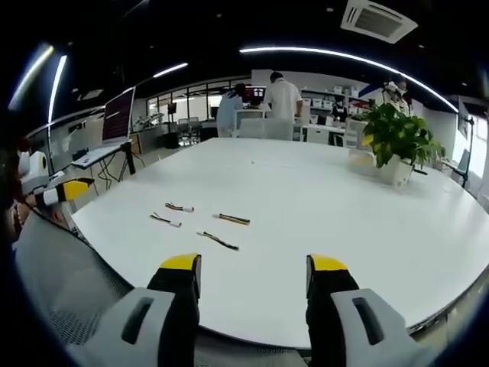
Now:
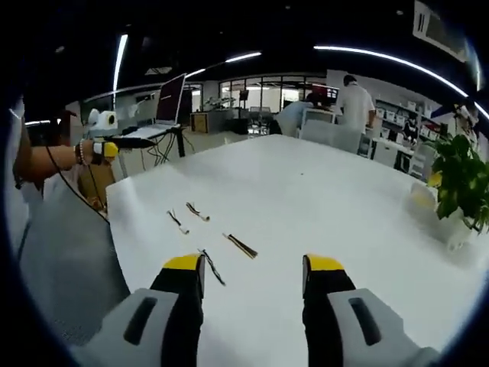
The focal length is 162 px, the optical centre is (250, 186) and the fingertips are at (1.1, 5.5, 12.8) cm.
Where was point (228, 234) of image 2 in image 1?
[219, 214]
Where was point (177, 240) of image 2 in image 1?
[172, 233]
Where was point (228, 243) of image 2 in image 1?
[221, 221]
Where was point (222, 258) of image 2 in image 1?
[223, 232]
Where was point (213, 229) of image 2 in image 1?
[202, 215]
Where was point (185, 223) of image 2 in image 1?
[173, 219]
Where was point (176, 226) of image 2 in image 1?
[165, 224]
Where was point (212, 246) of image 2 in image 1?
[208, 227]
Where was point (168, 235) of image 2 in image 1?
[161, 233]
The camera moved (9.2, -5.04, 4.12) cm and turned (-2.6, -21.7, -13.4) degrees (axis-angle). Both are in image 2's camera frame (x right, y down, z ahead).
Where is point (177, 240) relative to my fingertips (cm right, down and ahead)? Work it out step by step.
In image 1: (172, 233)
Lens distortion: noticeable, but triangulation still works here
Corrected for the turn = (172, 233) rotated by (2.6, 21.7, 13.4) degrees = (232, 210)
Parallax in x = 232 - 177 = 55 px
Pixels from centre = 232 - 250 = -18 px
Depth = (focal length · move right - pixels from centre · move ahead) / parallax = (162 · 9.2 - (-18) · 4.12) / 55 = (1490.4 - (-74.16)) / 55 = 1564.56 / 55 = 28.4 cm
Right of the camera ≈ -14.4 cm
Down from the camera ≈ 10.6 cm
Offset = (right, down, depth) - fingertips = (-14.4, 10.6, 28.4) - (1.1, 5.5, 12.8) = (-15.5, 5.1, 15.6) cm
Would the fingertips close on that exact spot? no
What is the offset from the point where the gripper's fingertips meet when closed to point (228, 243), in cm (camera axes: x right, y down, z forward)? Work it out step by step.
In image 1: (221, 221)
Lens distortion: small
Corrected for the turn = (221, 221) rotated by (2.6, 21.7, 13.4) degrees = (276, 213)
Parallax in x = 276 - 228 = 48 px
Pixels from centre = 276 - 250 = 26 px
Depth = (focal length · move right - pixels from centre · move ahead) / parallax = (162 · 9.2 - 26 · 4.12) / 48 = (1490.4 - 107.12) / 48 = 1383.28 / 48 = 28.8 cm
Right of the camera ≈ -4.0 cm
Down from the camera ≈ 10.6 cm
Offset = (right, down, depth) - fingertips = (-4.0, 10.6, 28.8) - (1.1, 5.5, 12.8) = (-5.1, 5.1, 16.0) cm
Would the fingertips close on that exact spot? no
